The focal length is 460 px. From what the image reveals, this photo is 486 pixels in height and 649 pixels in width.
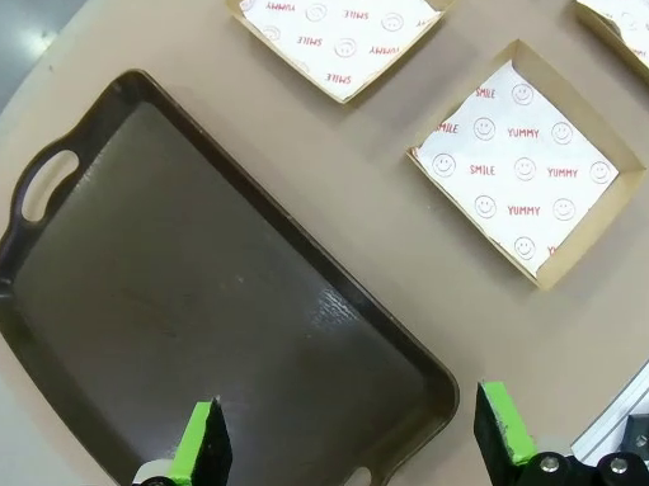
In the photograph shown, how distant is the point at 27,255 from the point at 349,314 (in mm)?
322

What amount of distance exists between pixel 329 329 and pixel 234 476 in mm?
158

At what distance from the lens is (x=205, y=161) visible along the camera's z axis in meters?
0.363

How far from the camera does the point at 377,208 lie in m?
0.346

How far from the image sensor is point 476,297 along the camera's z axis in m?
0.333

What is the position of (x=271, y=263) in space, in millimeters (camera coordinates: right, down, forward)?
(-41, 16, 353)

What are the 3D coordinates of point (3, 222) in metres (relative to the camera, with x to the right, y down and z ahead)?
(-0.339, -0.024, 0.402)

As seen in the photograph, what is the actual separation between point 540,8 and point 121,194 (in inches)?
15.64

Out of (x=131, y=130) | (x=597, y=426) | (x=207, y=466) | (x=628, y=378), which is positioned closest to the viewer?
(x=207, y=466)

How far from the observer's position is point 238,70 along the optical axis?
365 millimetres

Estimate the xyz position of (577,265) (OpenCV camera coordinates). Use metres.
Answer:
(0.198, 0.017, 0.323)

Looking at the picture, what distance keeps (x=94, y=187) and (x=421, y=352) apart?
313 mm

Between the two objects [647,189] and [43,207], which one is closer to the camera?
[647,189]

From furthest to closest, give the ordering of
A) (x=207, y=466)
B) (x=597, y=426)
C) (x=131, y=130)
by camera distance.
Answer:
(x=597, y=426)
(x=131, y=130)
(x=207, y=466)

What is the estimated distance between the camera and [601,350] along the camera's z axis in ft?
1.040

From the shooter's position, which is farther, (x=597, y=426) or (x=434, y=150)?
(x=597, y=426)

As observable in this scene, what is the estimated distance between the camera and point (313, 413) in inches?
13.63

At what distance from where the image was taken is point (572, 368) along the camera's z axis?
0.321m

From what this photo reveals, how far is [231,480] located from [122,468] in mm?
108

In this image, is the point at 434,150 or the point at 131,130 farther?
the point at 131,130

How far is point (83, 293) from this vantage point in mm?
379

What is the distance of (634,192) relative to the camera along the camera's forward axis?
0.963ft

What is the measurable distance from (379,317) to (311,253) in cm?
7.0
